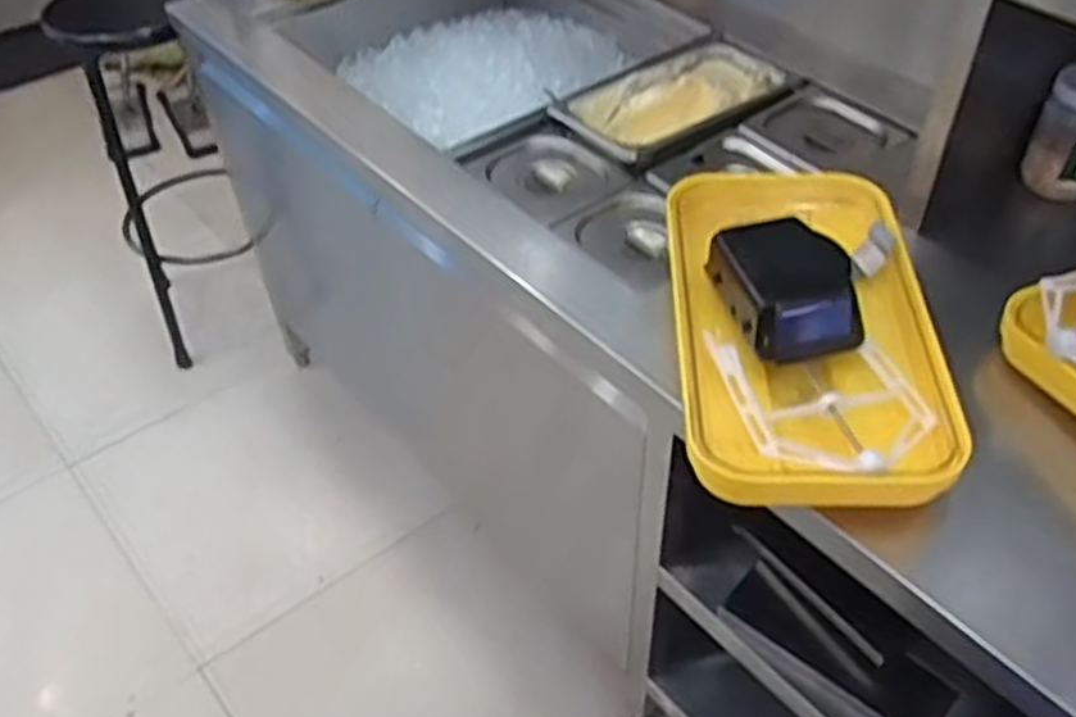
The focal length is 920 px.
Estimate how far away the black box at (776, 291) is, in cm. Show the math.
Edges: (771, 219), (797, 363)
True span ≈ 14.4 cm
Span in pixels = √((797 − 771)² + (363 − 219)²) = 146 px
Depth = focal length × true span / span in pixels = 920 × 14.4 / 146 = 90.7 cm
